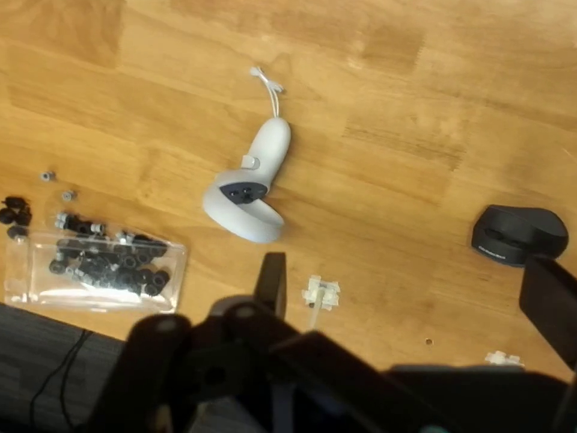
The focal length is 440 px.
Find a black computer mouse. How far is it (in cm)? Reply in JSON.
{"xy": [518, 233], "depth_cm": 47.5}
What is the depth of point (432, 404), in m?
0.09
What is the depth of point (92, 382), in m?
1.78
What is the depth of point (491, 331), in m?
0.56
